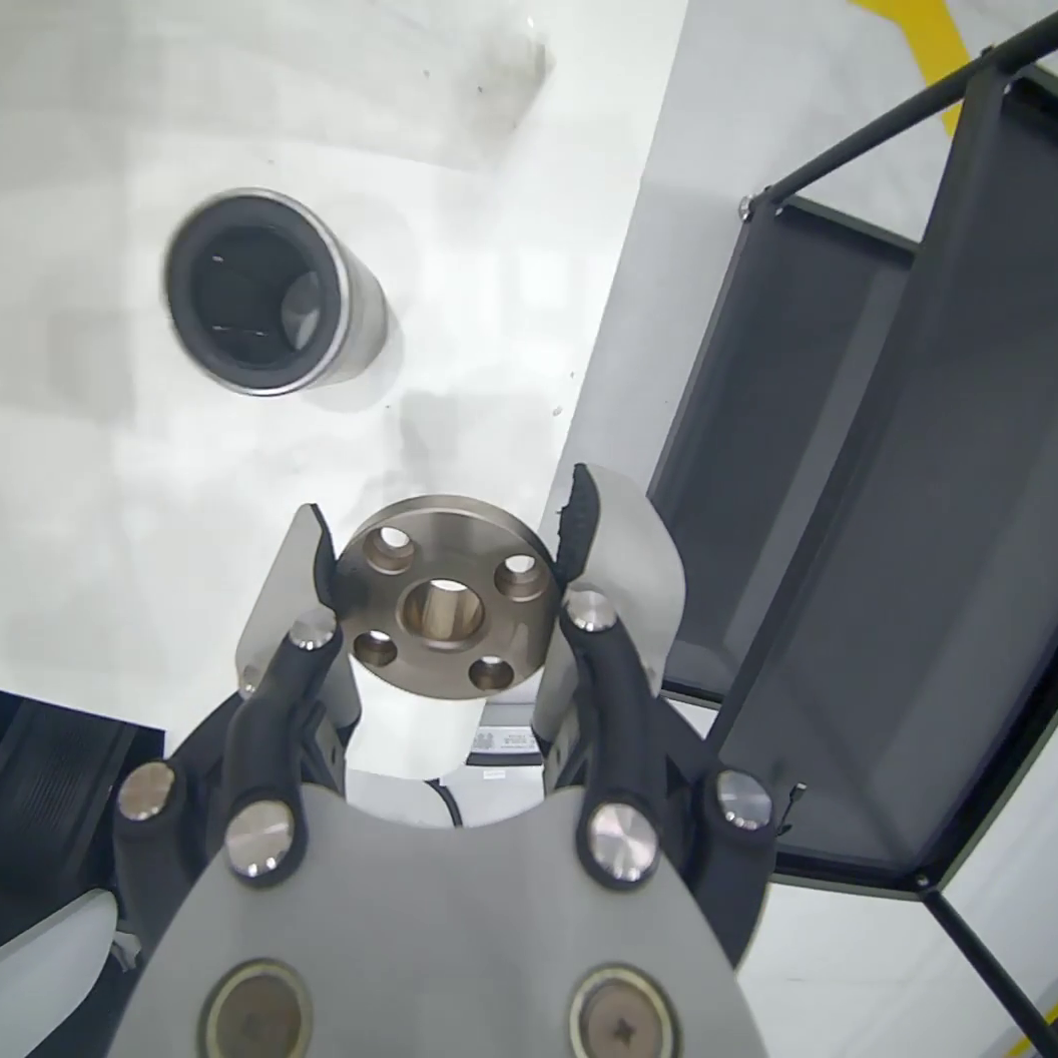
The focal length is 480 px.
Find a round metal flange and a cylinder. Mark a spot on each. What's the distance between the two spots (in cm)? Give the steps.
Round metal flange: at (408, 596), depth: about 11.2 cm
Cylinder: at (251, 270), depth: about 14.4 cm
Gap in the image plane: about 10.7 cm
Depth gap = 14.4 - 11.2 = 3.2 cm
Straight-line distance = sqrt(gap in the image plane^2 + depth gap^2) = sqrt(10.7^2 + 3.2^2) = 11.2 cm
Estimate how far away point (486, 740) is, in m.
0.87
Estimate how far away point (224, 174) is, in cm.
17.3
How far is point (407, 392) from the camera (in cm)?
19.6
